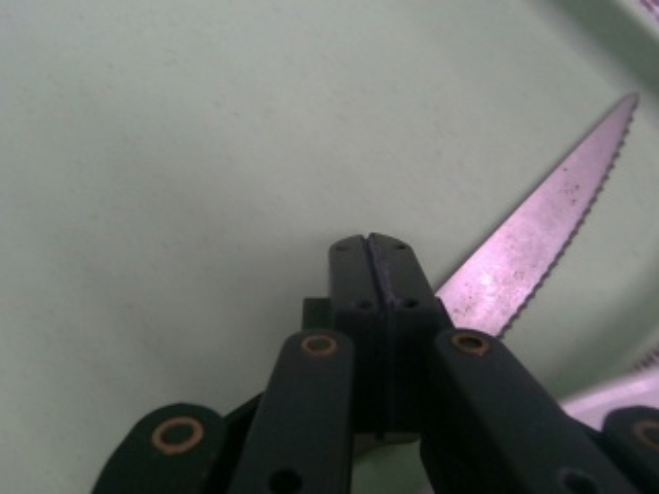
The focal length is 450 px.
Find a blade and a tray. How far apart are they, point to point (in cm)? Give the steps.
Blade: pixel (484, 293), depth ≈ 10.7 cm
Tray: pixel (145, 149), depth ≈ 12.1 cm
Offset in the image plane ≈ 9.5 cm
Depth offset = 12.1 − 10.7 = 1.4 cm
Distance = √(offset in the image plane² + depth offset²) = √(9.5² + 1.4²) = 9.6 cm
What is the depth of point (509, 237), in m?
0.108
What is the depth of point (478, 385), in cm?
6.1
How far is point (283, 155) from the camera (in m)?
0.117
